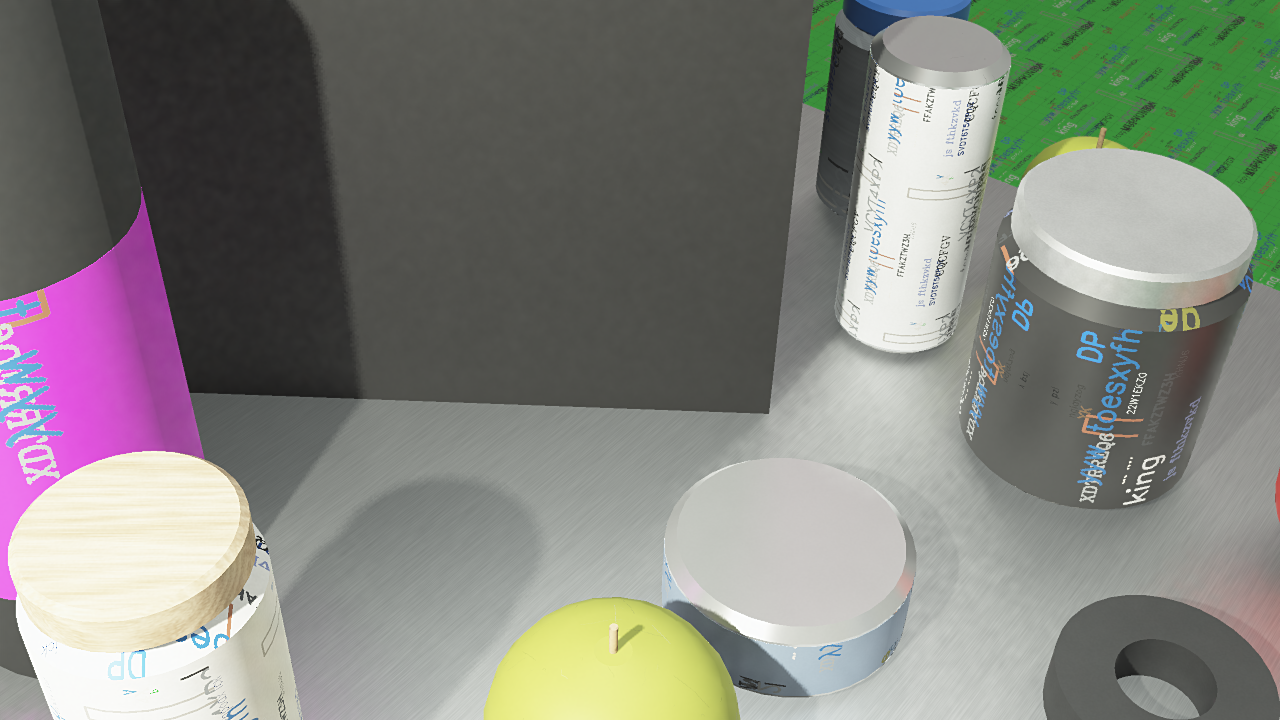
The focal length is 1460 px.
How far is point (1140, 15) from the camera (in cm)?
238.8
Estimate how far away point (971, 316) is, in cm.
64.2
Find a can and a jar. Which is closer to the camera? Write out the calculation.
Can: at (919, 180), depth ≈ 56.2 cm
Jar: at (1106, 326), depth ≈ 49.3 cm
Depths: 49.3 < 56.2
Closer: jar
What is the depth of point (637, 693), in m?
0.400
